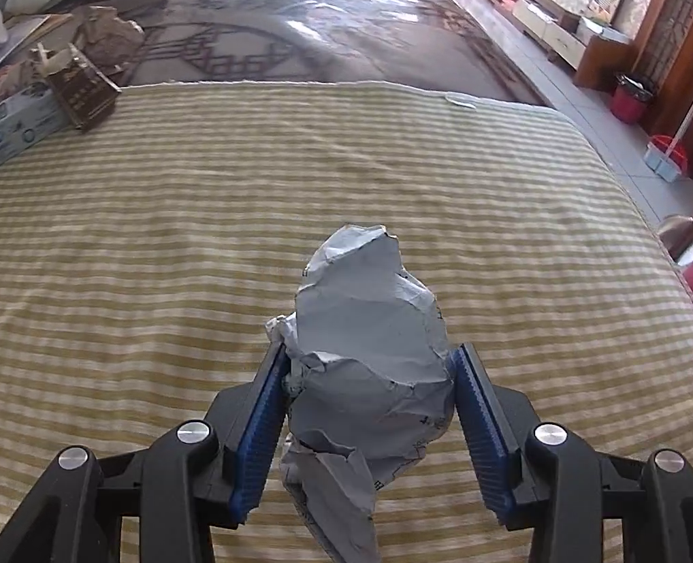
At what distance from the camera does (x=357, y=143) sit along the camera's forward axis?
294 millimetres

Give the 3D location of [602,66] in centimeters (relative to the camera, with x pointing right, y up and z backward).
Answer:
(157.7, 131.2, -198.5)

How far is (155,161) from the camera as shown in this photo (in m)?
0.269

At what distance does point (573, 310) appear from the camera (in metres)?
0.222

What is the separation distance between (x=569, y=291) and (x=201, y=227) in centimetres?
22.5

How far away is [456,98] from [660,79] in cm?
241.6

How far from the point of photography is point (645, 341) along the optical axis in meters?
0.211

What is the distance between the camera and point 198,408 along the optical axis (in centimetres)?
17.7

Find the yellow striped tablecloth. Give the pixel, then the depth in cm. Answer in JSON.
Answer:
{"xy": [168, 236], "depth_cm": 23.1}

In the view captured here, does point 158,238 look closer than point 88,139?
Yes

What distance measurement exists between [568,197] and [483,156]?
7.4 cm

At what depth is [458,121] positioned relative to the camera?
1.065 ft

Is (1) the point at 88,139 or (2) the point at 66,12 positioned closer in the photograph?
(1) the point at 88,139

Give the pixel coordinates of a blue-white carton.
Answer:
[1, 134]

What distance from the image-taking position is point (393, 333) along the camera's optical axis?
0.108m

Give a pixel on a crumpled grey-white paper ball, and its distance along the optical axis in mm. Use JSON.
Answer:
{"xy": [365, 359], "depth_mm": 103}

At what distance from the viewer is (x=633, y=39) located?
183.3 cm

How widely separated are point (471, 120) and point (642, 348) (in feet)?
0.755

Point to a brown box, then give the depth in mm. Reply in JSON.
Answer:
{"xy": [83, 93], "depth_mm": 268}

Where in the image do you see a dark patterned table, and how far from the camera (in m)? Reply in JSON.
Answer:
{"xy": [304, 25], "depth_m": 0.432}

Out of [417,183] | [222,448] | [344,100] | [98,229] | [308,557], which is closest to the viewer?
[222,448]

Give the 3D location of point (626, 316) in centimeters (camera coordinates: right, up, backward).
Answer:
(17.5, -2.5, -22.1)
